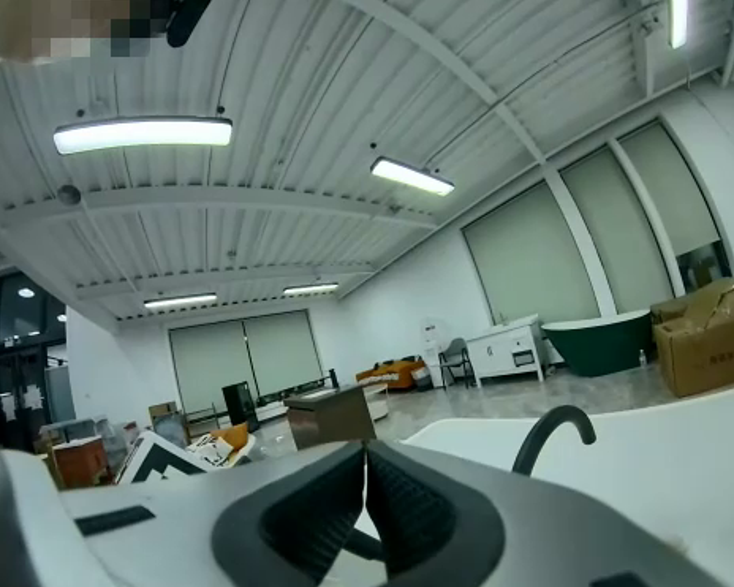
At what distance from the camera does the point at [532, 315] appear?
9.9 feet, roughly.
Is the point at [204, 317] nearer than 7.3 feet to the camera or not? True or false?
false
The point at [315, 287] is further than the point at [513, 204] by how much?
Roughly 4.5 feet.
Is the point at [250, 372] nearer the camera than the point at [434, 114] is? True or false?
false
